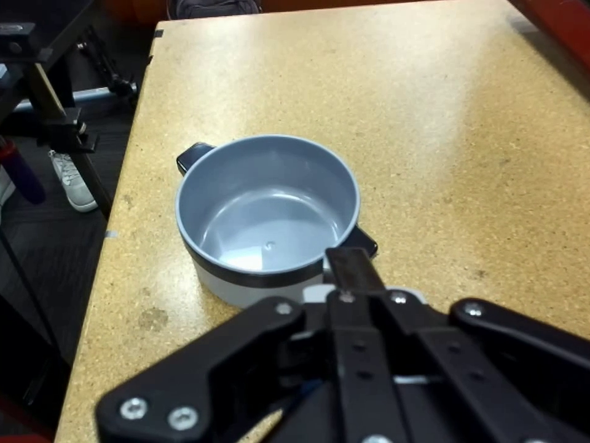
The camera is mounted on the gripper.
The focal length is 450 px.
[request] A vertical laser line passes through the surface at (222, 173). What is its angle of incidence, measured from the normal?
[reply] 86°
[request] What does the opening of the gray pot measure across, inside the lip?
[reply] 0.12 m
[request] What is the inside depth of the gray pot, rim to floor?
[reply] 0.06 m
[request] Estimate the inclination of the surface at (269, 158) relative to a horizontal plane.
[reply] 84°
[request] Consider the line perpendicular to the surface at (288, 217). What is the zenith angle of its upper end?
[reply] 2°
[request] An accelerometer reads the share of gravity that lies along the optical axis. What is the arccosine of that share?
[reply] 39°
